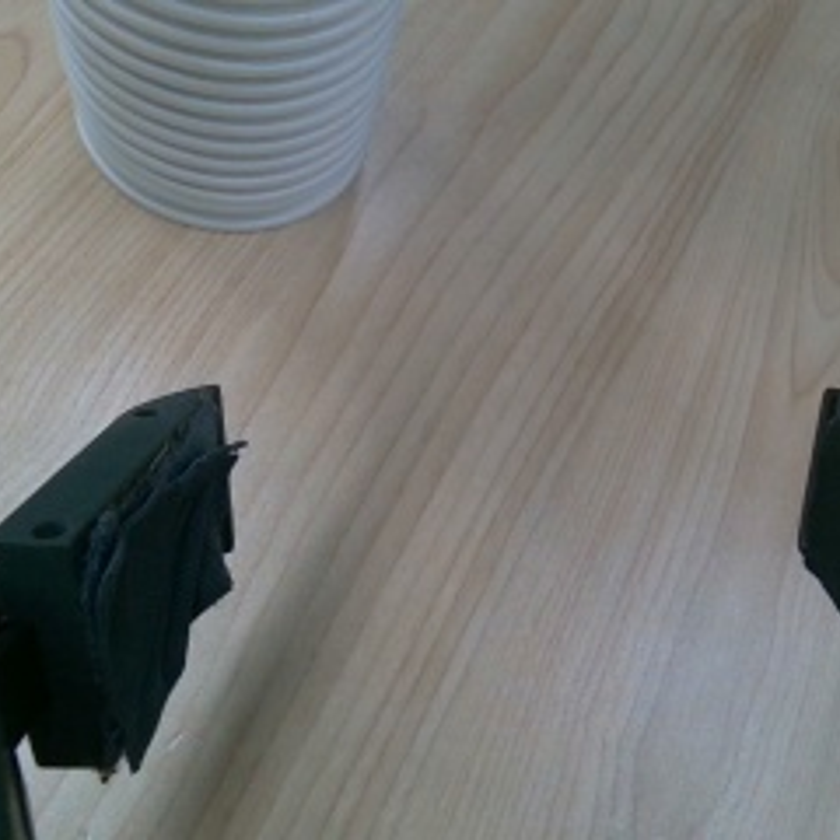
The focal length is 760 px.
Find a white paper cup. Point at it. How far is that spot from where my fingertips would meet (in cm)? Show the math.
Where the fingertips would meet: pixel (505, 470), depth: about 11.4 cm
White paper cup: pixel (225, 92), depth: about 14.6 cm
Forward = object depth - fingertip depth = 14.6 - 11.4 = 3.2 cm
Right of the fingertips: about -5.1 cm
Down from the fingertips: about -7.1 cm
Straight-line distance = sqrt(forward^2 + right^2 + down^2) = sqrt(3.2^2 + (-5.1)^2 + (-7.1)^2) = 9.3 cm
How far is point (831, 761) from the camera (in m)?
0.170
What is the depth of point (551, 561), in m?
0.172
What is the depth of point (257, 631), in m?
0.151
